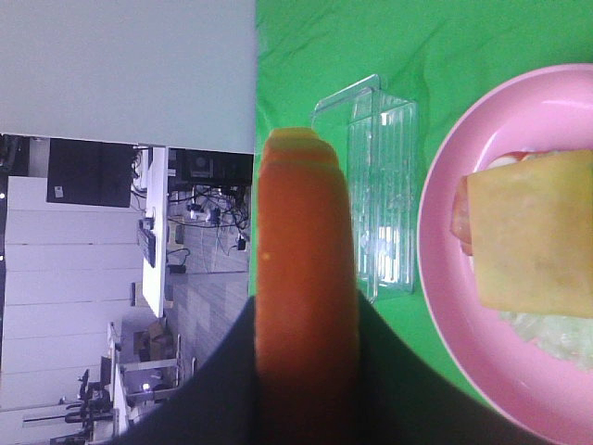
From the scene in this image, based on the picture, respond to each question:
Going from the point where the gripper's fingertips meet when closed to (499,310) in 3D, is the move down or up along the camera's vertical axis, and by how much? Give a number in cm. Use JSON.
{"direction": "down", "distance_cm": 3.3}

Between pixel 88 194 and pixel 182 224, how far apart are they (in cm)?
234.8

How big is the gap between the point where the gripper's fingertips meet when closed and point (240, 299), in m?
3.003

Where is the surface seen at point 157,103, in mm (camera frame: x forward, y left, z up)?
(761, 229, 167)

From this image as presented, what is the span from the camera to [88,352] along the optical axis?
4.535 meters

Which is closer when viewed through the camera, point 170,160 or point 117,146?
point 117,146

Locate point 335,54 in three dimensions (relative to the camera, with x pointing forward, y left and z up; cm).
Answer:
(55.4, -4.7, 18.0)

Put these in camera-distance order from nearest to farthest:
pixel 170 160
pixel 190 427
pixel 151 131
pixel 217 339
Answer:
pixel 190 427
pixel 151 131
pixel 170 160
pixel 217 339

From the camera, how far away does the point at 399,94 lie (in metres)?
0.438

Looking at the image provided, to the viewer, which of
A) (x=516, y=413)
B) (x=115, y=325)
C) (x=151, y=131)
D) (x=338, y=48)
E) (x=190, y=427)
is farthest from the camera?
(x=115, y=325)

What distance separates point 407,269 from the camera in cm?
41.2

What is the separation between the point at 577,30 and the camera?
28.3 cm

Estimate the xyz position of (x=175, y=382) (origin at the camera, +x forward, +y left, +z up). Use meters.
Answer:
(4.400, 1.143, -1.673)

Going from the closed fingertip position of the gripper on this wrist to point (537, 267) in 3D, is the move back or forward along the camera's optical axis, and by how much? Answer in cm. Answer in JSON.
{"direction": "forward", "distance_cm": 13.9}

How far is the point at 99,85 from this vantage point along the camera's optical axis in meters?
0.728

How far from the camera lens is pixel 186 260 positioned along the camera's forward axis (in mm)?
4564

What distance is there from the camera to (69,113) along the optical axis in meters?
0.712

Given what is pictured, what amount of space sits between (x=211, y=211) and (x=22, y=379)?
2.515m

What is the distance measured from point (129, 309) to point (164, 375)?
77.9 centimetres

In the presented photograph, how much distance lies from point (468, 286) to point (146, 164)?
2.266 meters

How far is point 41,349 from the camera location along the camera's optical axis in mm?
4363

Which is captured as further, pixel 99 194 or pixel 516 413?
pixel 99 194

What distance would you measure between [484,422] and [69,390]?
17.082 ft

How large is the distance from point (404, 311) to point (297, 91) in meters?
0.359

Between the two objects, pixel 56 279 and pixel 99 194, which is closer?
pixel 99 194

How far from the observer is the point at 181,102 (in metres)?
0.776

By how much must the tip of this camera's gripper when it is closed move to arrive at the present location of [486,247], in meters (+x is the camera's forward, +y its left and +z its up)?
(0.172, -0.119, 0.004)
